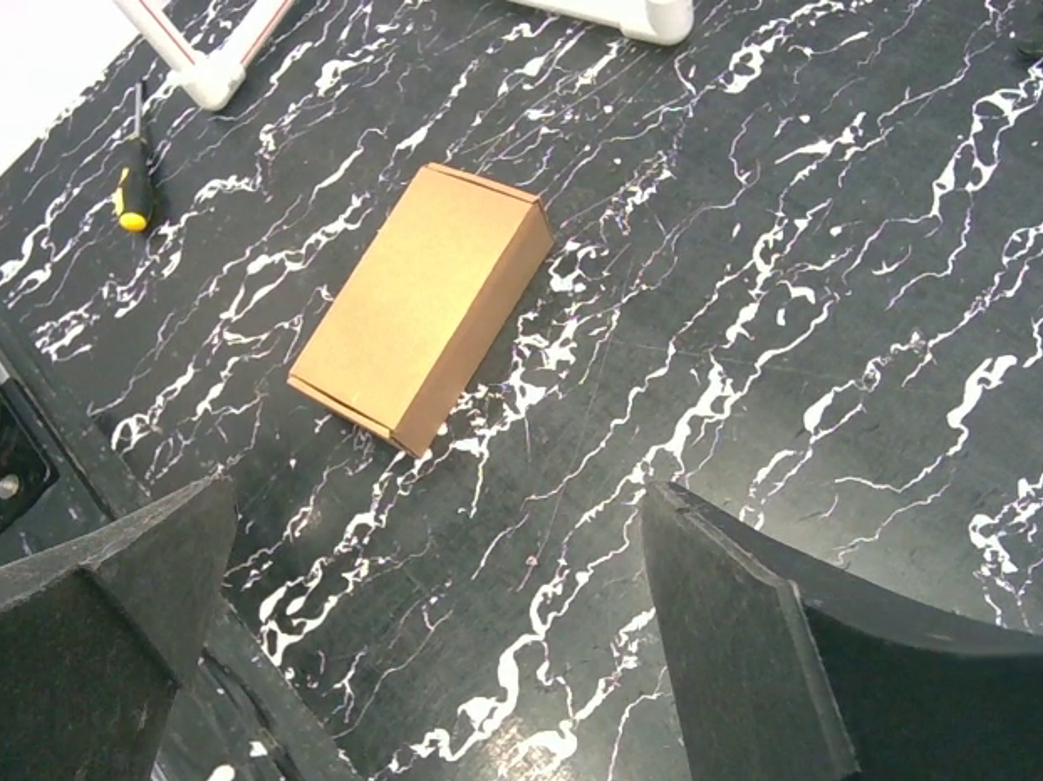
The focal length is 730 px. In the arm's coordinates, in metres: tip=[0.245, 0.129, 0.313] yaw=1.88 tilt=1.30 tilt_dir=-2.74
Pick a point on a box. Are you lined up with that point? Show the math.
Box: at (388, 361)
Spot straight below the gripper: (612, 643)
Error right in the picture ≈ -0.119 m
Error up in the picture ≈ 0.170 m
Picture right, in the arm's axes = (cos(yaw), sin(yaw)) = (cos(1.88), sin(1.88)) = (-0.304, 0.953)
Picture up, in the arm's axes = (-sin(yaw), cos(yaw)) = (-0.953, -0.304)
Move = error right × picture right + error up × picture up = -0.119 × (-0.304, 0.953) + 0.170 × (-0.953, -0.304) = (-0.126, -0.165) m
Goal = tip + move = (0.245, 0.129) + (-0.126, -0.165) = (0.119, -0.036) m
Distance to move = √((-0.126)² + (-0.165)²) = 0.208 m
Lined up (within 0.02 m)? 0.208 ≥ 0.02, so no
